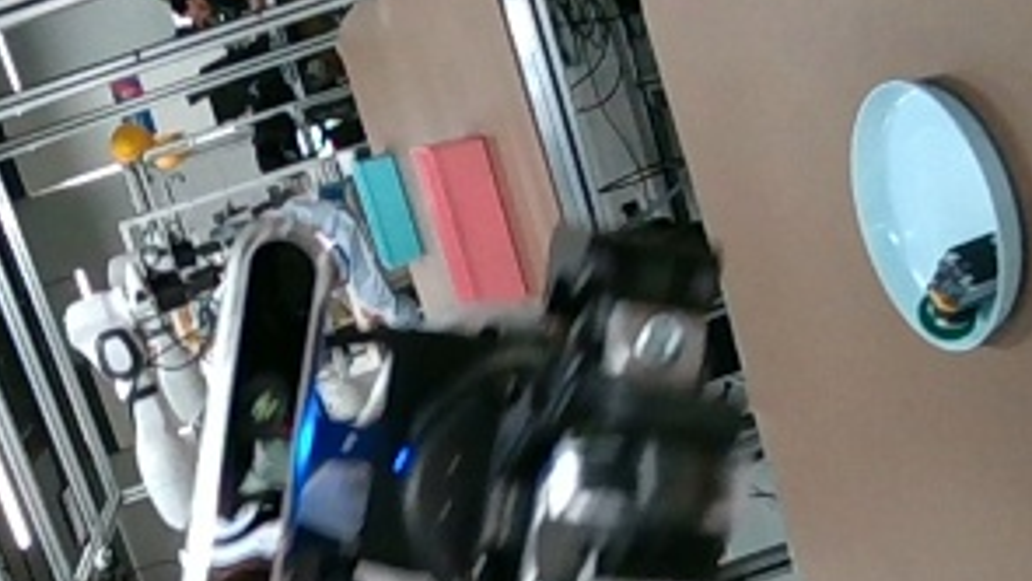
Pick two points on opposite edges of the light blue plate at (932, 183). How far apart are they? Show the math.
True span ≈ 17.9 cm
Edge pixels: (894, 83), (981, 345)
Apparent span = √((981 - 894)² + (345 - 83)²) = 276 px
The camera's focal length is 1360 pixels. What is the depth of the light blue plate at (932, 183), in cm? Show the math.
Depth = focal length · true span / apparent span = 1360 · 17.9 / 276 = 88.2 cm
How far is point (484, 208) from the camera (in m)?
2.730
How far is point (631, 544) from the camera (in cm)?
32.5
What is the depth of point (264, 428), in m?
0.395
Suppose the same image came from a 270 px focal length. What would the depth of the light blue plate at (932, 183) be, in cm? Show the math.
Depth = focal length · true span / apparent span = 270 · 17.9 / 276 = 17.5 cm
